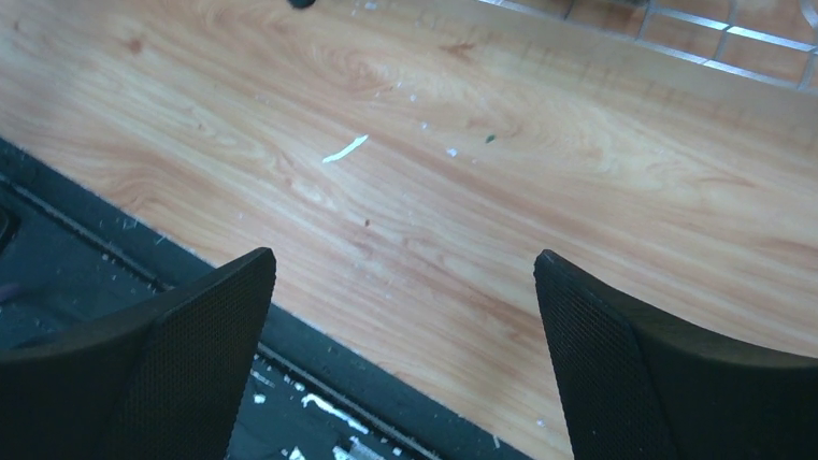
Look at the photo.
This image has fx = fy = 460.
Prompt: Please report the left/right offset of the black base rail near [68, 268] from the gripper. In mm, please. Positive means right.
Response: -254

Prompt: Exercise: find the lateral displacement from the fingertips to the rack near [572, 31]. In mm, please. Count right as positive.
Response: 79

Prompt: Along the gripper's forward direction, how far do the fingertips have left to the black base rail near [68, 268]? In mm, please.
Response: 97

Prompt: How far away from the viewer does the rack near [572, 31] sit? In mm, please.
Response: 223

